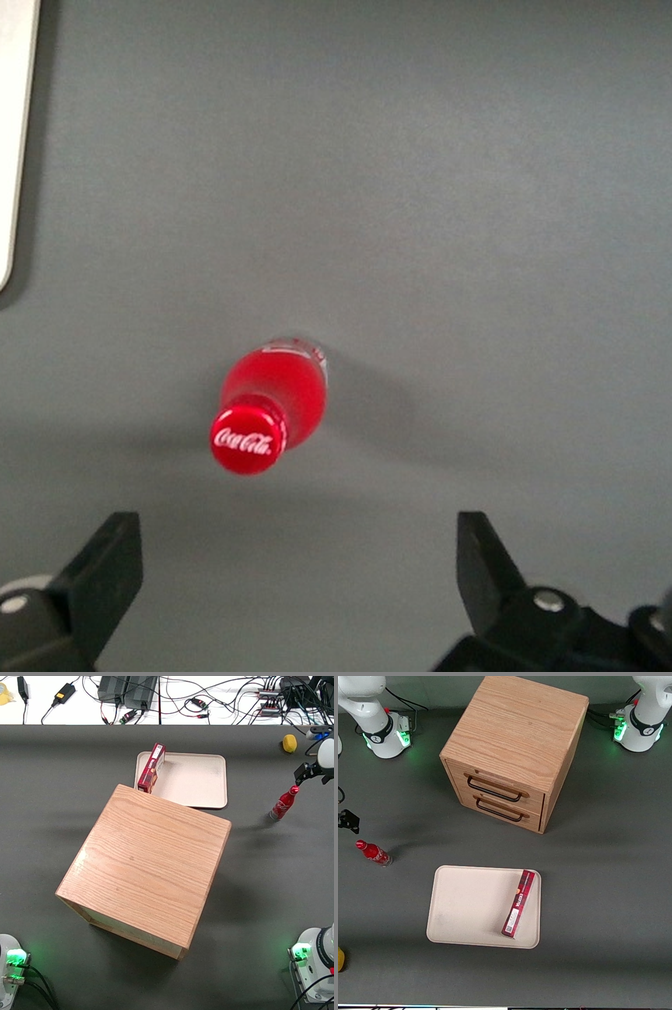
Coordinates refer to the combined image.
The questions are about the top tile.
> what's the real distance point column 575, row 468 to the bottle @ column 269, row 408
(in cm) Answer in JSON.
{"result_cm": 27.3}
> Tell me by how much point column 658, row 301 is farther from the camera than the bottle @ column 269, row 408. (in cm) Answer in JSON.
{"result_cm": 17.6}
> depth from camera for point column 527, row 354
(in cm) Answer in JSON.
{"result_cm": 37.3}
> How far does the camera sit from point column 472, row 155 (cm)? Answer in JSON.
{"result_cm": 36.5}
